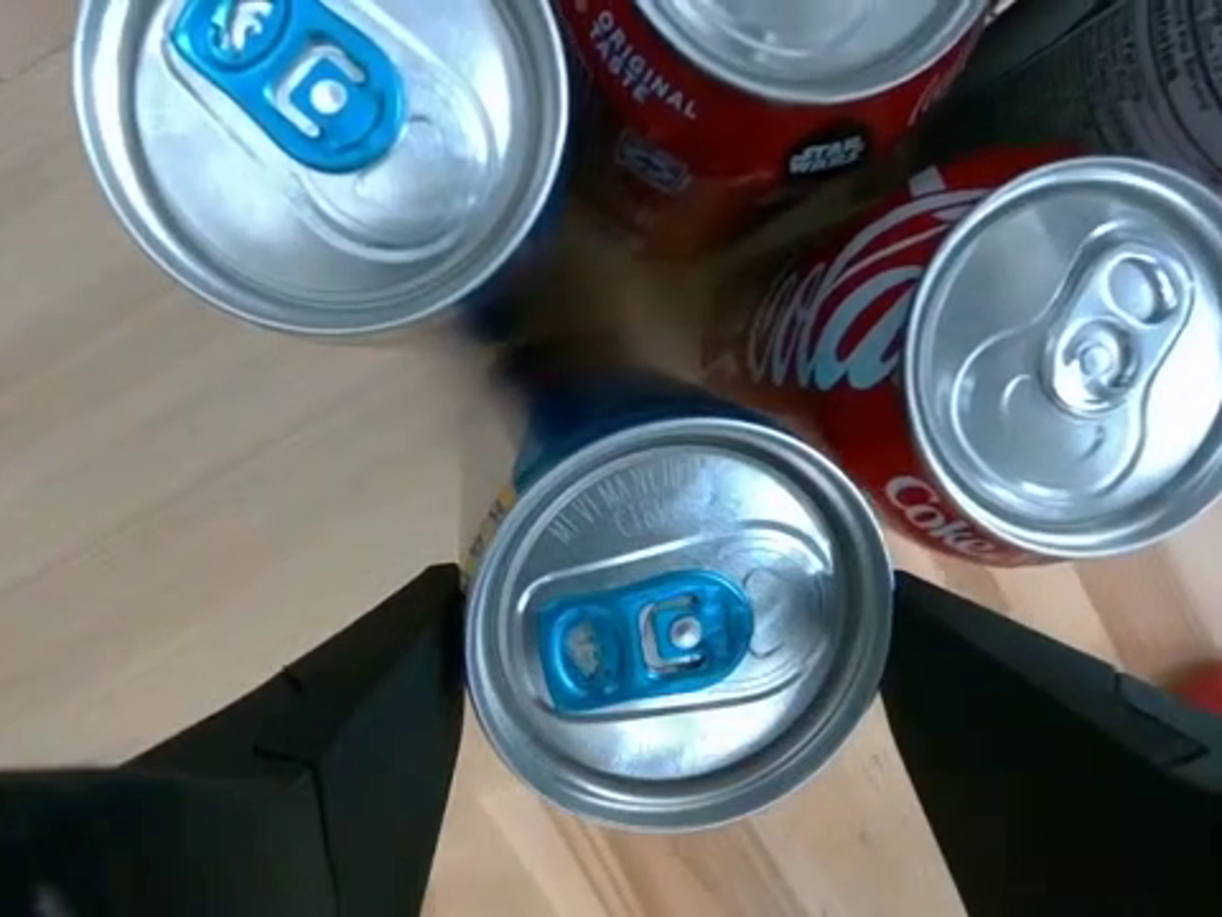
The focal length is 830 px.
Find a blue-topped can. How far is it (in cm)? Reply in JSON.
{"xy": [681, 569], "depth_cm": 9.7}
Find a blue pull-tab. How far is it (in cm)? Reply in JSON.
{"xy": [640, 640], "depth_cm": 9.6}
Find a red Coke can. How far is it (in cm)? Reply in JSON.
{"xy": [754, 92], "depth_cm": 10.4}
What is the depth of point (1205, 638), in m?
0.30
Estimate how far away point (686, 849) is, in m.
0.29
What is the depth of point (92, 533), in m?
0.22
